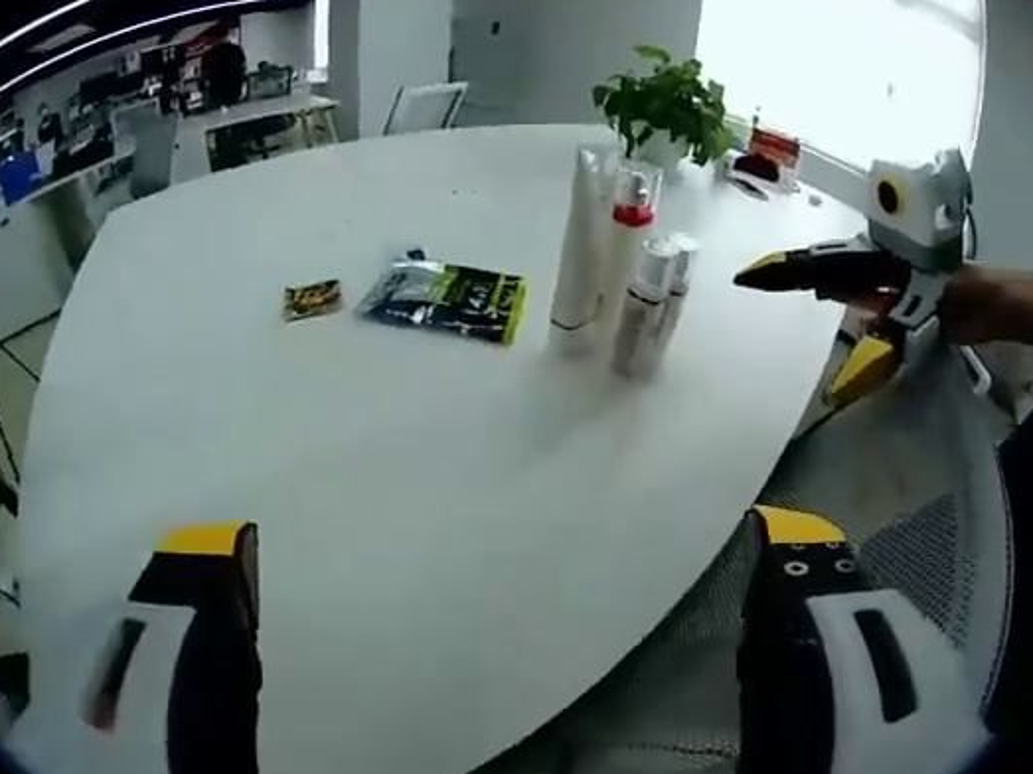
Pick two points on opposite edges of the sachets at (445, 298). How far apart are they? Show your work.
Physical size ~ 16.1 cm
Opposite edges: (376, 286), (522, 312)
Apparent size = sqrt((522 - 376)**2 + (312 - 286)**2) = 148 px
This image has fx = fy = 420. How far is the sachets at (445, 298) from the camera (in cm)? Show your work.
Depth = focal length * physical size / apparent size = 420 * 16.1 / 148 = 45.7 cm
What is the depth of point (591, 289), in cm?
34.2
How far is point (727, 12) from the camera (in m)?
1.643
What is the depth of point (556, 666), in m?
0.168
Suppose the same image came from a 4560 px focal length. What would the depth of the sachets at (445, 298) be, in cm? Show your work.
Depth = focal length * physical size / apparent size = 4560 * 16.1 / 148 = 496.1 cm
